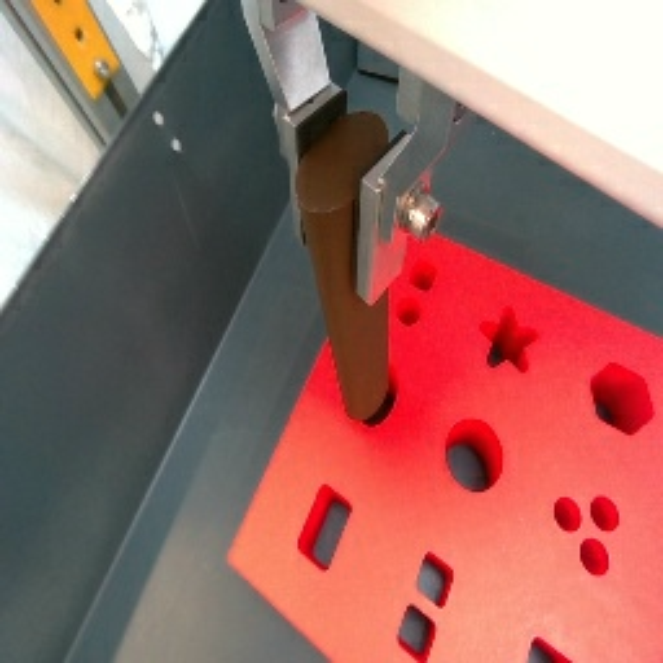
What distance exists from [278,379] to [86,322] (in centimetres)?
14.9

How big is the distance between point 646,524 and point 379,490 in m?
0.150

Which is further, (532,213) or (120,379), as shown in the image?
(532,213)

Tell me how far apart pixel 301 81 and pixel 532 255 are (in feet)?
0.956

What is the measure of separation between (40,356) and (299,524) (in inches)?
7.30

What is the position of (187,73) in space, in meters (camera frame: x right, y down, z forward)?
(-0.104, -0.147, 0.306)

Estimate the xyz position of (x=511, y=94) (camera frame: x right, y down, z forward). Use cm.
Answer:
(3.1, -2.9, 6.6)

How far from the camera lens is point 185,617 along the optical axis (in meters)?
0.299

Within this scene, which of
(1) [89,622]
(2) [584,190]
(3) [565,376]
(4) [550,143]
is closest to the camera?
(4) [550,143]

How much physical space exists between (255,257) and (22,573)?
254mm

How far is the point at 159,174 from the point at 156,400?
135mm

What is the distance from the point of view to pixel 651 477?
23.3 cm

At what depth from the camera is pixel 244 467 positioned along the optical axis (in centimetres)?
32.9

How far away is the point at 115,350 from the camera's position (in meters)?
0.297

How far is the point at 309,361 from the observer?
35.1 cm

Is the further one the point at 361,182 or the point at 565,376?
the point at 565,376

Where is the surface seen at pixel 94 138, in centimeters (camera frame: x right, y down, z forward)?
(-19.1, -12.1, 33.4)

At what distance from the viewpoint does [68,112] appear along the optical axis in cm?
35.9

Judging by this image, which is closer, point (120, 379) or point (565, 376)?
point (565, 376)

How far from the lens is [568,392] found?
0.258 m

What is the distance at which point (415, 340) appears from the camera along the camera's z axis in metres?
0.288

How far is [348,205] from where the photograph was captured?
0.118 meters

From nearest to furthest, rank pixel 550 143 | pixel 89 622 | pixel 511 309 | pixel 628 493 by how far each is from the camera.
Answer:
pixel 550 143 → pixel 628 493 → pixel 511 309 → pixel 89 622
